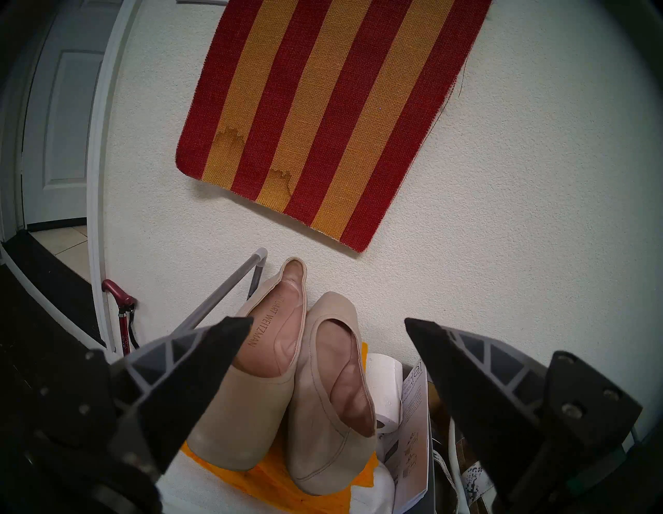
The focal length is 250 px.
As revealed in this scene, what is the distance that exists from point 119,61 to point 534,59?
0.700 meters

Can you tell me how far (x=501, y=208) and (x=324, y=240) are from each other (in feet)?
0.917

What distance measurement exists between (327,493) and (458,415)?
149 millimetres

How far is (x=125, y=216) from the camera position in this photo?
48.7cm

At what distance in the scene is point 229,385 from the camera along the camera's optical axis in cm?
17.8

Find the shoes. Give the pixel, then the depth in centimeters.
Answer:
(316, 413), 18.7 centimeters

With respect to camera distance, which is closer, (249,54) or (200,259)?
(249,54)

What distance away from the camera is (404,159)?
0.345m

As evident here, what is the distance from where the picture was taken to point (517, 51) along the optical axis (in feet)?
0.879

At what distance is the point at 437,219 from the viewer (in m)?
0.380

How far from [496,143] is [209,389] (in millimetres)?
421

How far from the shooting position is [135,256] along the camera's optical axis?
52.1cm

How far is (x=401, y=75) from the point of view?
1.010ft

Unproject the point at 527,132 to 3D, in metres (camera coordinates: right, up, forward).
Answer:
(0.280, 0.174, 0.308)

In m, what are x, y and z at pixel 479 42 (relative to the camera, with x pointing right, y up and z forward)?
(0.203, 0.289, 0.276)

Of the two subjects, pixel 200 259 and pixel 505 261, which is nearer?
pixel 505 261

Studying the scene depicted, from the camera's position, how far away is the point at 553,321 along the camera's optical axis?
0.403 meters

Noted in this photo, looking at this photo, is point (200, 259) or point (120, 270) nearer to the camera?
point (200, 259)
